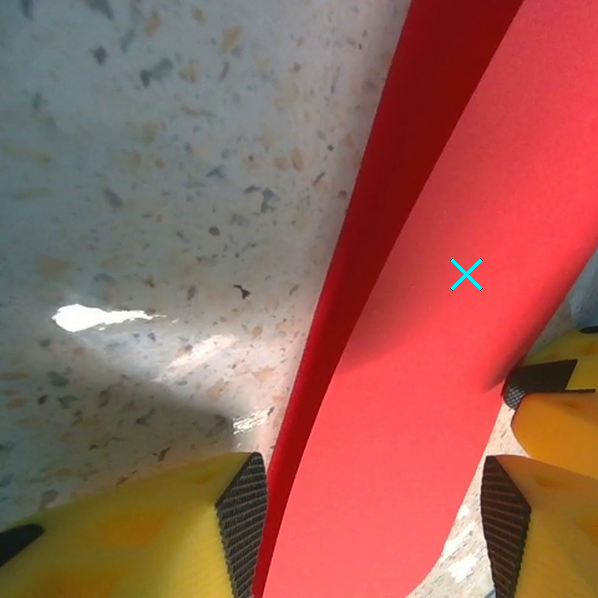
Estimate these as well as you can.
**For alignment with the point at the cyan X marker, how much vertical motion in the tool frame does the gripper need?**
Up by 0.03 m

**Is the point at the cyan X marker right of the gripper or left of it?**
Right

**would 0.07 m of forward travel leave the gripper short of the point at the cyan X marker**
No

